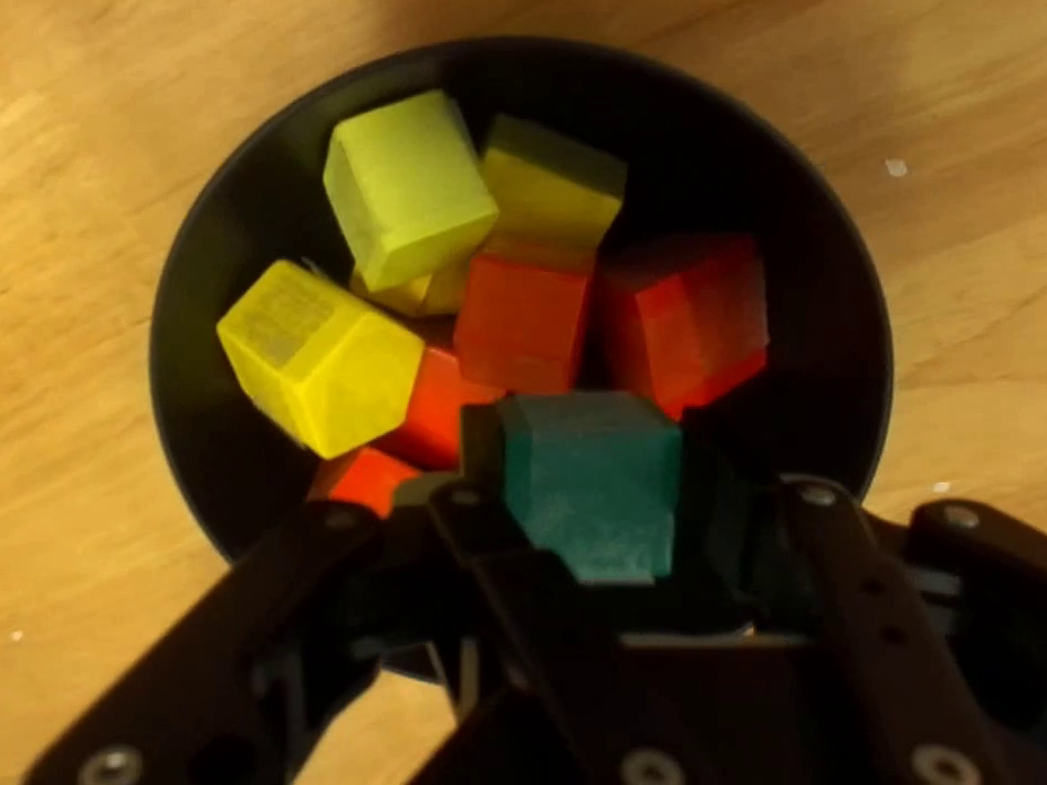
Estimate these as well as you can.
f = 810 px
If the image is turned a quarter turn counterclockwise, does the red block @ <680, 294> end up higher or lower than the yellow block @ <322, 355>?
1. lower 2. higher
2

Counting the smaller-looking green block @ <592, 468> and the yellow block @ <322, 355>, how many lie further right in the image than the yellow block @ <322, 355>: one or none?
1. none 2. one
2

